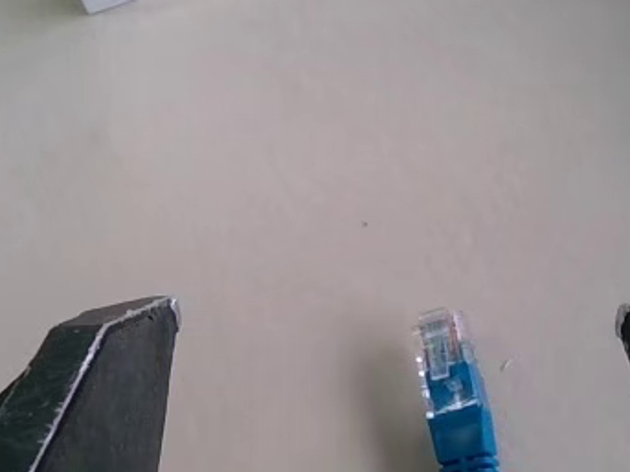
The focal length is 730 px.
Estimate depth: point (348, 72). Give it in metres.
0.208
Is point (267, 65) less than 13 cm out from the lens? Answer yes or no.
No.
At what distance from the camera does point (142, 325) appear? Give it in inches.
3.5
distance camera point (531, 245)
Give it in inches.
6.7
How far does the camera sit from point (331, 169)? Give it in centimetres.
19.1
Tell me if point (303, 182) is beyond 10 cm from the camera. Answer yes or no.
Yes.
